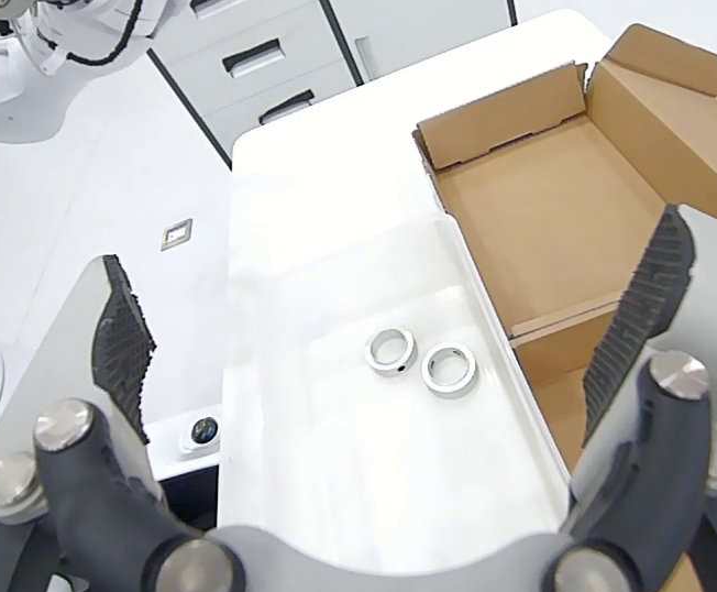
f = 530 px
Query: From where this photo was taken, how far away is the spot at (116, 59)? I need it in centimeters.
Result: 44.5 centimeters.
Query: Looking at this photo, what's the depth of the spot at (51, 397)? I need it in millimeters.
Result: 91 millimeters.
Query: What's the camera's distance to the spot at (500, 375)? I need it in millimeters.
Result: 461 millimeters.
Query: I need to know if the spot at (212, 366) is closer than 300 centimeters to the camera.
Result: Yep.
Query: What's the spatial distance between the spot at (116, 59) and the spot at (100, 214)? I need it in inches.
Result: 80.3 inches.
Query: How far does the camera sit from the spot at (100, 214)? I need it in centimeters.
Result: 227.8 centimeters.
